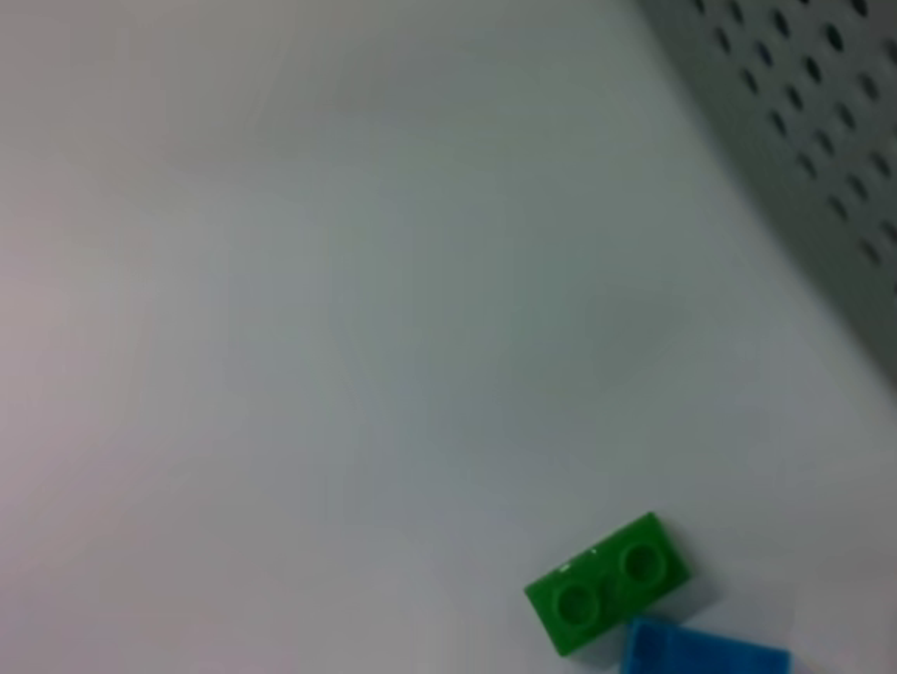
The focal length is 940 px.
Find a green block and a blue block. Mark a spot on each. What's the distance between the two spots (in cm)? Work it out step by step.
Green block: at (604, 581), depth: about 19.9 cm
Blue block: at (699, 653), depth: about 19.5 cm
Offset in the image plane: about 2.3 cm
Depth offset = 19.9 - 19.5 = 0.4 cm
Total distance = sqrt(offset in the image plane^2 + depth offset^2) = sqrt(2.3^2 + 0.4^2) = 2.3 cm
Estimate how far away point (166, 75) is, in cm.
23.3
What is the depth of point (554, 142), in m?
0.229
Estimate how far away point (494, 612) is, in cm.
20.0
